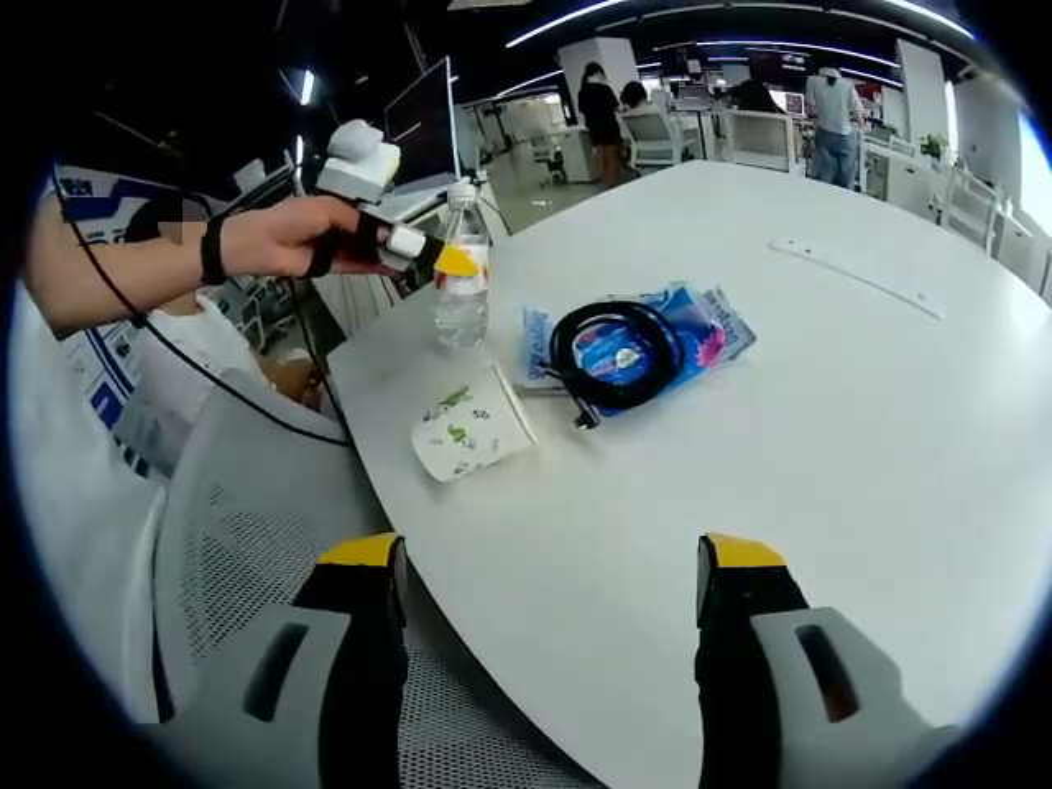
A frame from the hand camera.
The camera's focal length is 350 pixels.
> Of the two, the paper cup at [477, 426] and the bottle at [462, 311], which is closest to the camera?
The paper cup
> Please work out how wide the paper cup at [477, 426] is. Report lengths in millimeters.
58 mm
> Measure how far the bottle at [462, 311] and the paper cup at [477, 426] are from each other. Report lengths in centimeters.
14.7 cm
